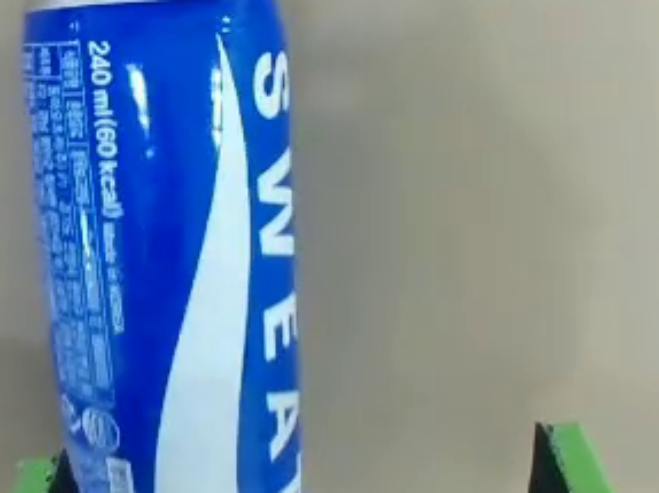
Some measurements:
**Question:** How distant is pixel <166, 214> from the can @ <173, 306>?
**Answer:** 1.7 centimeters

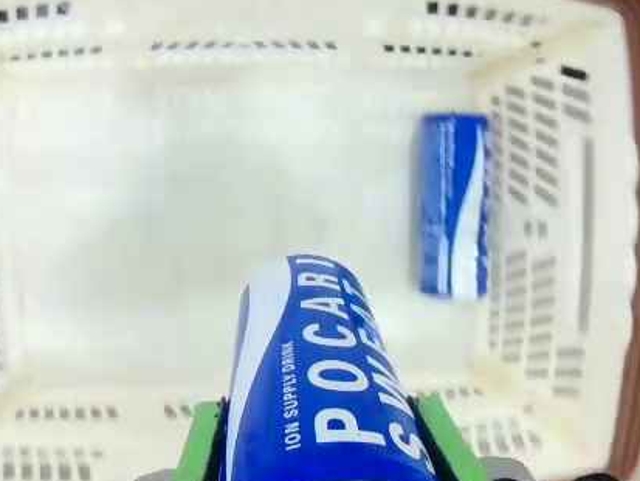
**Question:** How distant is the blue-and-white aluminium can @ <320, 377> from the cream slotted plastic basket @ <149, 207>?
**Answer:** 29.9 centimeters

